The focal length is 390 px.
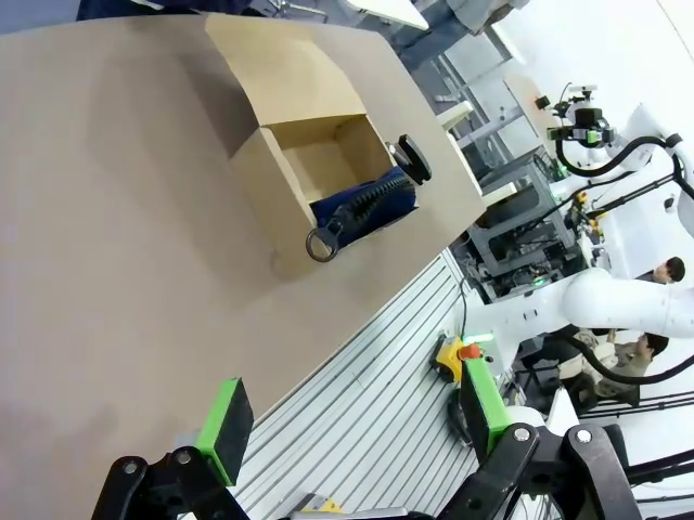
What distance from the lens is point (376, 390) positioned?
2.425 ft

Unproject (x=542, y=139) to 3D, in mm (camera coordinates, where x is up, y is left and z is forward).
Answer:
(774, -1188, 2117)

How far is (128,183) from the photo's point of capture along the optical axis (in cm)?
40.0

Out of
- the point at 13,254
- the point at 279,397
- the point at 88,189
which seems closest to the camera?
the point at 13,254

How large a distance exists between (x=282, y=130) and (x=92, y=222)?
11.17 inches

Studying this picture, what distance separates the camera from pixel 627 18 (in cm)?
250.4

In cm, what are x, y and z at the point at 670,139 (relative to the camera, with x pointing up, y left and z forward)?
(28.3, -71.9, 63.0)

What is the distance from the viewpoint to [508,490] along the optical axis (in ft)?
0.25

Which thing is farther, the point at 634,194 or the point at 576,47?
the point at 576,47

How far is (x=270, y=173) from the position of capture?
47.1 centimetres

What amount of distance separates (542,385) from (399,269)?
2.56 meters

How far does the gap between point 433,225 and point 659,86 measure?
3672mm

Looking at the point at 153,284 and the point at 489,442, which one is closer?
the point at 489,442

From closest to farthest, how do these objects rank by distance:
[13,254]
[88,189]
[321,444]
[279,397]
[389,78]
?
[13,254]
[88,189]
[279,397]
[321,444]
[389,78]

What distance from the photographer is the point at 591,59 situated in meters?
2.94

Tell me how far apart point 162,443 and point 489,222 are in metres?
2.59

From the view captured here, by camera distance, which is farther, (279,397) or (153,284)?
(279,397)

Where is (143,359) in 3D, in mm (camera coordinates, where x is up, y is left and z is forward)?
(-95, 209, 357)

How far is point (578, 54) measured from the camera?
3.00m

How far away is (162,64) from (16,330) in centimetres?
41.2

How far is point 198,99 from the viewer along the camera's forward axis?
505 mm

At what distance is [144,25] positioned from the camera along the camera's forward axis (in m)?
0.47

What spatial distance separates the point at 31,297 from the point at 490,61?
388.9cm
